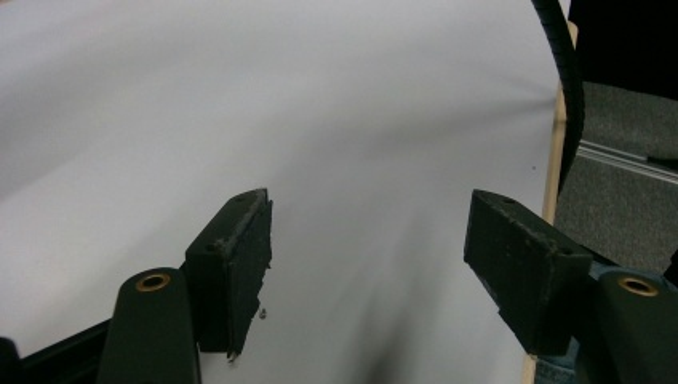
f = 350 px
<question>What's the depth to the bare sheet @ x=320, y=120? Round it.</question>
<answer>Approximately 22 cm.</answer>
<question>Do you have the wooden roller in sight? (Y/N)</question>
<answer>N.</answer>
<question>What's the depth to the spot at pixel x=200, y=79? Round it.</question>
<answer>Approximately 25 cm.</answer>
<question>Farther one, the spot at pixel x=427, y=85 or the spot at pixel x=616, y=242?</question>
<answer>The spot at pixel x=616, y=242.</answer>
